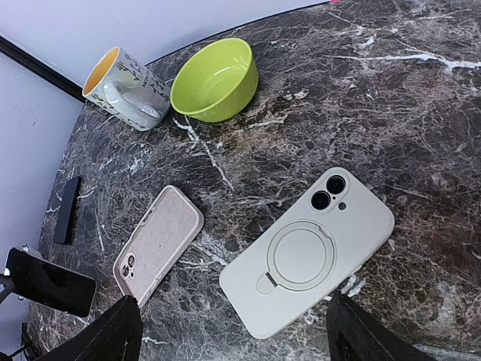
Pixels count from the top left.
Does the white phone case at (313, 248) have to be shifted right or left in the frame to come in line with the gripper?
left
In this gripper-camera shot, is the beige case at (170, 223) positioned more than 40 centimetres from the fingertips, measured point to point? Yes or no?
No
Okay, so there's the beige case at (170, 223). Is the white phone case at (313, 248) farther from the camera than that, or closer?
closer
